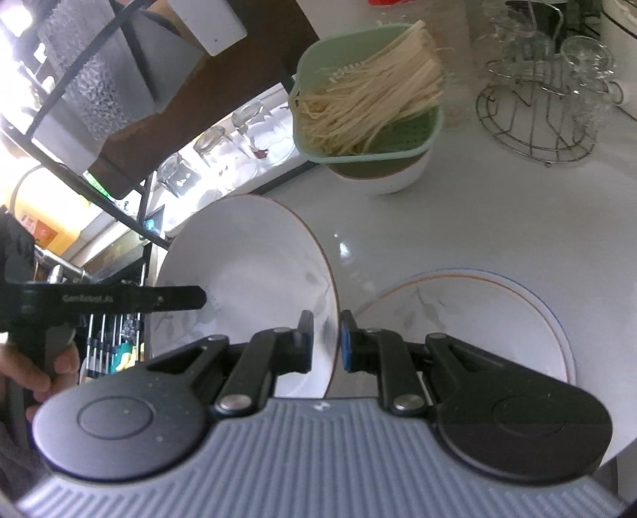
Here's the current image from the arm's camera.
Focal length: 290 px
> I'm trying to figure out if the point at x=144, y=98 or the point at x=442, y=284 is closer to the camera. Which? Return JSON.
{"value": "point at x=442, y=284"}
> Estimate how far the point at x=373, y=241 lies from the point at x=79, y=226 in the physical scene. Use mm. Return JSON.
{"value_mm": 722}
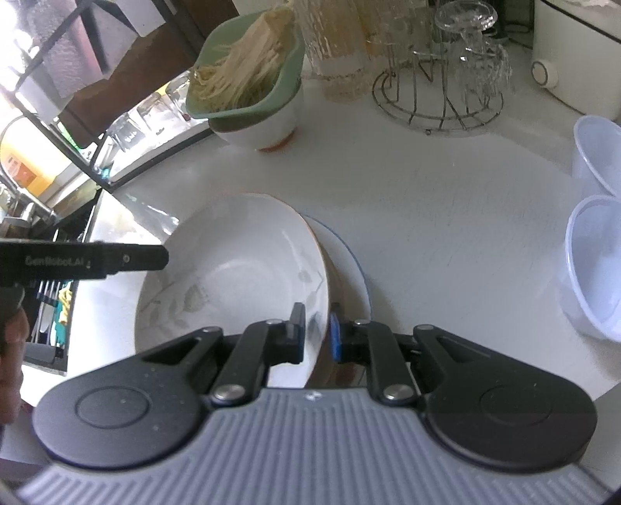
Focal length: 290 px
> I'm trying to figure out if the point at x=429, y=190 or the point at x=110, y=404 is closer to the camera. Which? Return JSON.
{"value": "point at x=110, y=404"}
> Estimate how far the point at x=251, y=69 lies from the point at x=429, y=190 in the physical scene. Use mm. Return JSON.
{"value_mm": 205}
